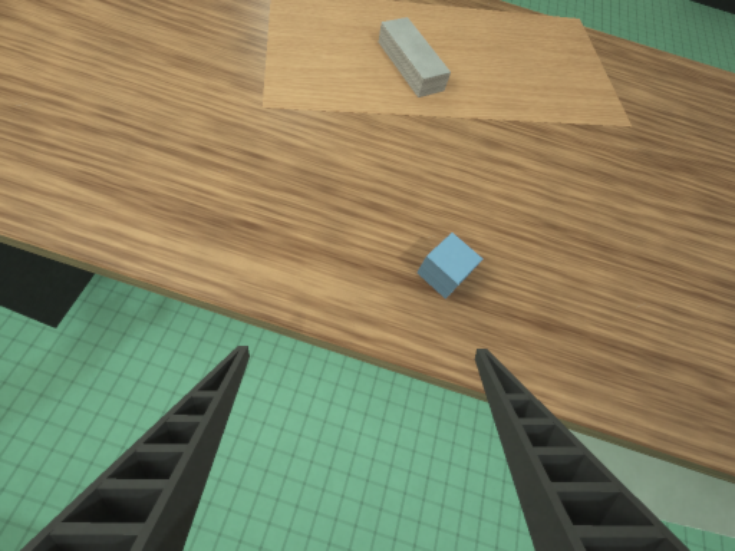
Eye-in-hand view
(1) Need the closer of the cube at column 448, row 264 and the block at column 414, row 56 to the camera.
Solution: The cube
(2) If I drew a straight line from the block at column 414, row 56 to the spot at column 457, row 159, how long would it be?
Solution: 126 millimeters
(3) Estimate the real-world distance between the cube at column 448, row 264 and the spot at column 562, row 72.
Solution: 344 millimeters
(4) Range to the spot at column 224, row 79?
Solution: 369 millimeters
(5) camera to the spot at column 20, row 479 distance pls
Solution: 922 millimeters
(6) How far is the spot at column 348, row 109 from me, looking through this camera?
Solution: 372 millimeters
(7) please estimate depth for the spot at column 457, row 159
Solution: 362 millimeters
(8) What depth does the camera see the spot at column 719, row 215 at?
Solution: 373 millimeters
